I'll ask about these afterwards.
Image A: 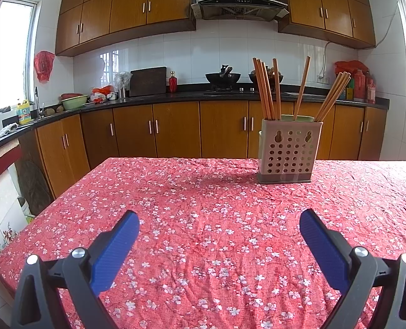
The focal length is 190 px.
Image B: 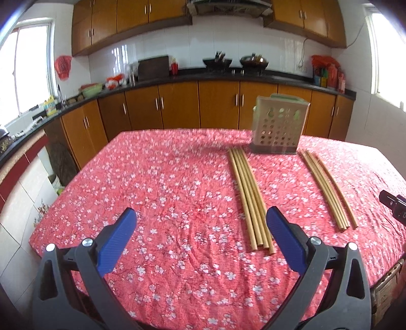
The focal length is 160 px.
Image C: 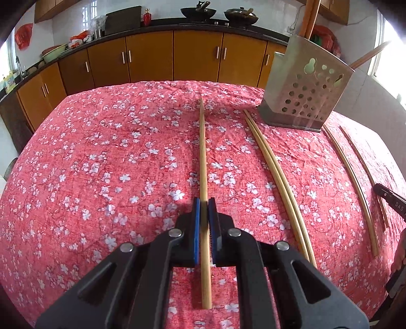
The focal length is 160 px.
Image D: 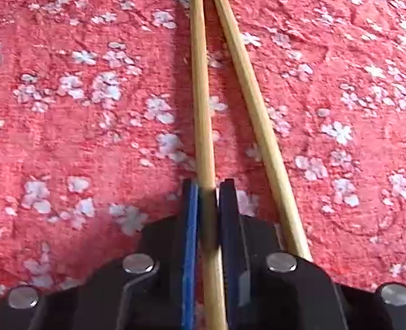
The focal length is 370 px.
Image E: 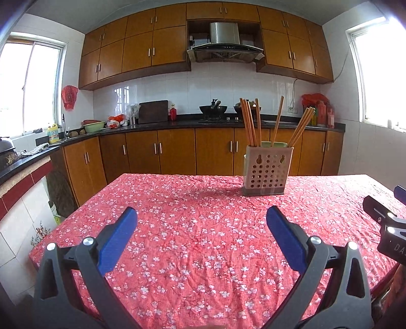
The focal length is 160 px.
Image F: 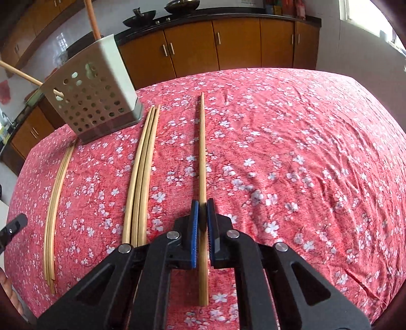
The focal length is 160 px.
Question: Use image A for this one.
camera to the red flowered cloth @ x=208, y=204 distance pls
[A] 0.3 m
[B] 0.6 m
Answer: [A] 0.3 m

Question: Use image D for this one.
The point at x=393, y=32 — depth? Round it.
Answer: 0.2 m

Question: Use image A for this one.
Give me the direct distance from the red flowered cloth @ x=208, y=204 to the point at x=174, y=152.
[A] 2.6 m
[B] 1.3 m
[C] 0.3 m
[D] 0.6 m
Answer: [B] 1.3 m

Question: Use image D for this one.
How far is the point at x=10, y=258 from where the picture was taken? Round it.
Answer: 0.1 m

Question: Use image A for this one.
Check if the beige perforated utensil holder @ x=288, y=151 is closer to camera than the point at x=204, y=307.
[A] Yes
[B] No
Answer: [B] No

